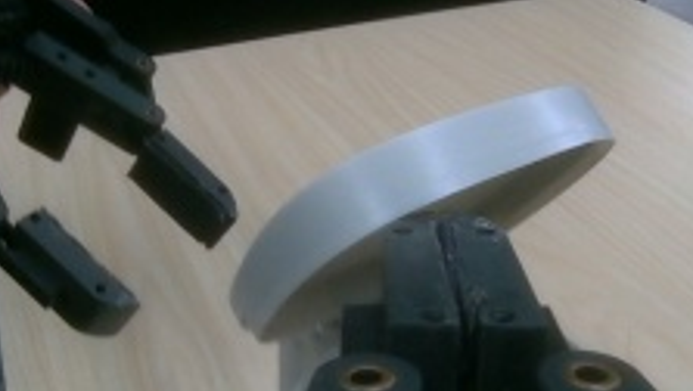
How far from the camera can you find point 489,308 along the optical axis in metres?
0.078

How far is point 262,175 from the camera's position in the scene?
1.314 feet

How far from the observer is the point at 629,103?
48.3cm

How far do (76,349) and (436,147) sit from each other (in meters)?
0.214

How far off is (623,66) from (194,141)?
339 mm

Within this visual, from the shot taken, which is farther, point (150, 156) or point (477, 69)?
point (477, 69)

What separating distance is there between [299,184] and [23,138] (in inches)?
6.60

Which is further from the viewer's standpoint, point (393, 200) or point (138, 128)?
point (138, 128)

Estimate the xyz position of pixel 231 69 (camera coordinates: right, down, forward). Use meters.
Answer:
(-0.085, -0.093, 0.510)

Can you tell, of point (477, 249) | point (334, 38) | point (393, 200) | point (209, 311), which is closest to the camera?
point (477, 249)

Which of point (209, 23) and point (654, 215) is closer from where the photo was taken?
point (654, 215)

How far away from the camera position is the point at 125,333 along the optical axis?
302 mm

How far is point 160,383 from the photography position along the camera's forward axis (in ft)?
0.920

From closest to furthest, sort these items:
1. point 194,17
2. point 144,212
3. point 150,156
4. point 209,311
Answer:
point 150,156, point 209,311, point 144,212, point 194,17

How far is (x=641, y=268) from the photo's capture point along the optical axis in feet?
1.116

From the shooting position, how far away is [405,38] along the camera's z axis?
1.841 feet

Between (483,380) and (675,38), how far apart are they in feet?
1.957

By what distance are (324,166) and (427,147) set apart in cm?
26.0

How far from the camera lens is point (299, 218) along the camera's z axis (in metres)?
0.155

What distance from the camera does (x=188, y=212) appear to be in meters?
0.241

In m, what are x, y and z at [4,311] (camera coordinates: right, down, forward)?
(-0.156, 0.053, 0.312)

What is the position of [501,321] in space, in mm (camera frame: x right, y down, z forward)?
(18, 14, 76)

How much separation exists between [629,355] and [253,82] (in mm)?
318
